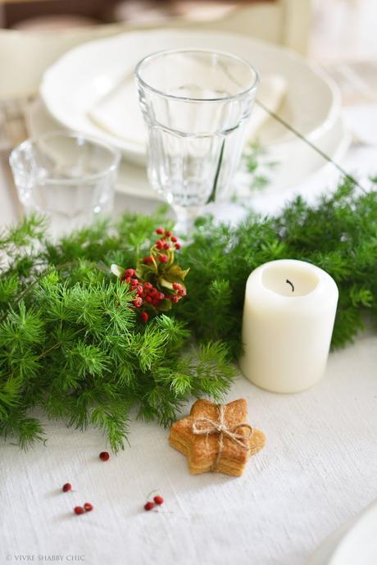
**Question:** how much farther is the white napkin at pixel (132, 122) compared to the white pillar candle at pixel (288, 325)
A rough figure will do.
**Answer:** About 0.21 meters

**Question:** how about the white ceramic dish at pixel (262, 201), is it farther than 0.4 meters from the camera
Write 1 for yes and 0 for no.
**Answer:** 1

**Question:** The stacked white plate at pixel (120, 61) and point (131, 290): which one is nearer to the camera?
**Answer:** Point (131, 290)

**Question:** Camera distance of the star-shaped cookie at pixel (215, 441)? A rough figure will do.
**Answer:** About 0.64 meters

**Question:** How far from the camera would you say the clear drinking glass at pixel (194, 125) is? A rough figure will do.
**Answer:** About 0.76 meters

